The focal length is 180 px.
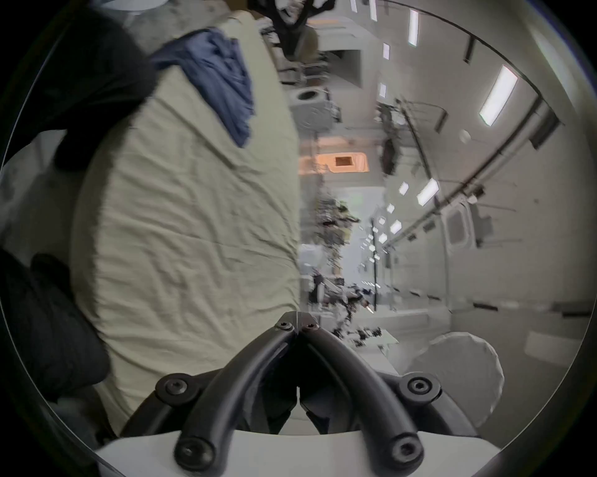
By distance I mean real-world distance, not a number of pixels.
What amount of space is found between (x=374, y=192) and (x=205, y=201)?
27.180 feet

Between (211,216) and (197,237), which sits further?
(211,216)

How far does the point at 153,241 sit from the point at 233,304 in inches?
11.06

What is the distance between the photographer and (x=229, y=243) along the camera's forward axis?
0.415 m

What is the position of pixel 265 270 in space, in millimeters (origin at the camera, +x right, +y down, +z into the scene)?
(-121, 117, 626)

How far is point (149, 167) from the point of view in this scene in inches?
7.53

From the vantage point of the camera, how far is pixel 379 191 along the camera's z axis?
24.407 feet

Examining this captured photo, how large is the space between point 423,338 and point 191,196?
668.9cm

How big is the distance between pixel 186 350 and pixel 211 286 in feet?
0.495

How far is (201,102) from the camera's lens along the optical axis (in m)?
0.260

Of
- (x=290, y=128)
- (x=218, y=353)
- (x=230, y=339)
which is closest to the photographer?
(x=218, y=353)

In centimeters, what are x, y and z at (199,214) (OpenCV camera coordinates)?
(-19.6, -4.7, 31.1)

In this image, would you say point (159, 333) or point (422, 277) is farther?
point (422, 277)

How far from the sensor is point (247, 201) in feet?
1.626

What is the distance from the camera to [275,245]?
0.721 metres

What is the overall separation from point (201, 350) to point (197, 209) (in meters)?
0.298

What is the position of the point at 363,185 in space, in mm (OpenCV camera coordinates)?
(2932, -2418, 7450)

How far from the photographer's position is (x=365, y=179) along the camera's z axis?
742.3 centimetres

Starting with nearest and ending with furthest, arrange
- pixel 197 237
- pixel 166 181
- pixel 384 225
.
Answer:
pixel 166 181 → pixel 197 237 → pixel 384 225

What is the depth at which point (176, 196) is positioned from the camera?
0.251m

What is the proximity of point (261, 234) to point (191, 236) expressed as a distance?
1.017ft

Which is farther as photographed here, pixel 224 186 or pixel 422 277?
pixel 422 277

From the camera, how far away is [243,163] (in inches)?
17.76
